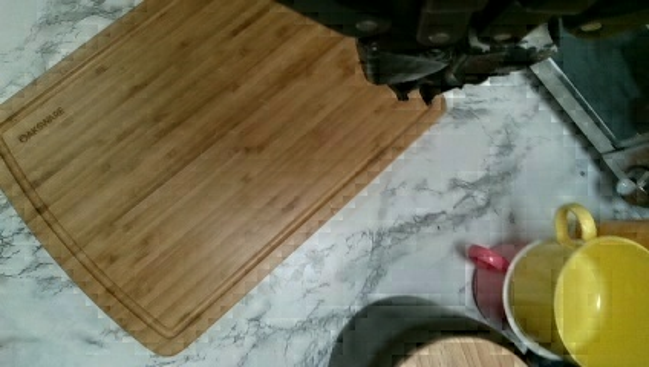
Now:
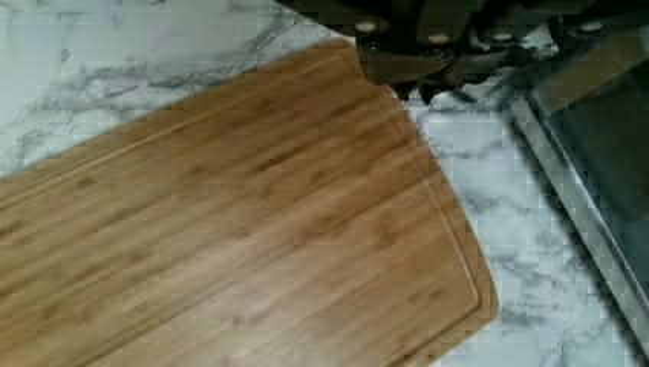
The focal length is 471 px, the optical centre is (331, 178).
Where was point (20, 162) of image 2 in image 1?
[44, 67]
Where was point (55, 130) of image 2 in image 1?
[63, 39]
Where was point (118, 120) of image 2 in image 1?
[111, 20]
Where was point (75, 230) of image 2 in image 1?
[104, 107]
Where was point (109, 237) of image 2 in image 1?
[131, 108]
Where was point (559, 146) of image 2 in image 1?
out of view
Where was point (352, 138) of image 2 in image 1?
out of view
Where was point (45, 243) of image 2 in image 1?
[84, 122]
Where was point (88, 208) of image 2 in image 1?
[108, 90]
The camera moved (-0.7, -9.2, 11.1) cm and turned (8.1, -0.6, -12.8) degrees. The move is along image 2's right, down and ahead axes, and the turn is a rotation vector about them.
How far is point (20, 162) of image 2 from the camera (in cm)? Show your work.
In image 1: (44, 67)
Lens distortion: small
Corrected for the turn = (44, 67) rotated by (-8.1, 0.6, 12.8) degrees = (83, 78)
Shift in y = 78 − 162 = -84 px
Pixels from centre = 78 − 178 = -100 px
Depth = (focal length × move down − pixels from centre × move ahead) / shift = (471 × (-9.2) − (-100) × 11.1) / (-84) = (-4333.2 − (-1110)) / (-84) = -3223.2 / (-84) = 38.4 cm
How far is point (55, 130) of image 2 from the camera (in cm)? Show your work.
In image 1: (63, 39)
Lens distortion: small
Corrected for the turn = (63, 39) rotated by (-8.1, 0.6, 12.8) degrees = (108, 57)
Shift in y = 57 − 130 = -73 px
Pixels from centre = 57 − 178 = -121 px
Depth = (focal length × move down − pixels from centre × move ahead) / shift = (471 × (-9.2) − (-121) × 11.1) / (-73) = (-4333.2 − (-1343.1)) / (-73) = -2990.1 / (-73) = 41.0 cm
